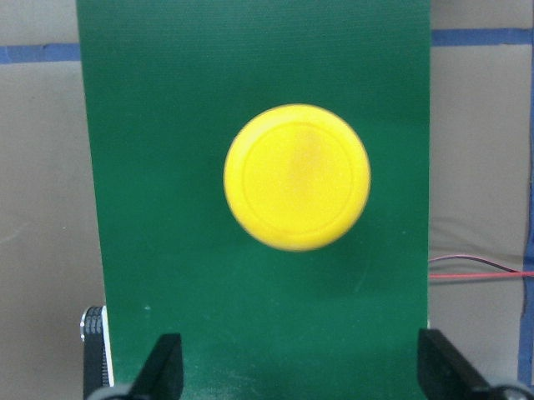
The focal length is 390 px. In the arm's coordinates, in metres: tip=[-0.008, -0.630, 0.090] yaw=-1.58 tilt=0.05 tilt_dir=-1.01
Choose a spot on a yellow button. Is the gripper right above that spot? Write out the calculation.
Yellow button: at (297, 170)
Going straight down, the gripper lands at: (292, 318)
Gap right in the picture ~ -0.001 m
Gap up in the picture ~ 0.070 m
Picture right, in the arm's axes = (cos(yaw), sin(yaw)) = (cos(-1.58), sin(-1.58)) = (-0.009, -1.000)
Picture up, in the arm's axes = (-sin(yaw), cos(yaw)) = (1.000, -0.009)
Move = gap right * picture right + gap up * picture up = -0.001 * (-0.009, -1.000) + 0.070 * (1.000, -0.009) = (0.070, 0.000) m
Goal = tip + move = (-0.008, -0.630) + (0.070, 0.000) = (0.062, -0.630) m
Distance to move = sqrt(0.070**2 + 0.000**2) = 0.070 m
Lined up (within 0.02 m)? 0.070 >= 0.02, so no
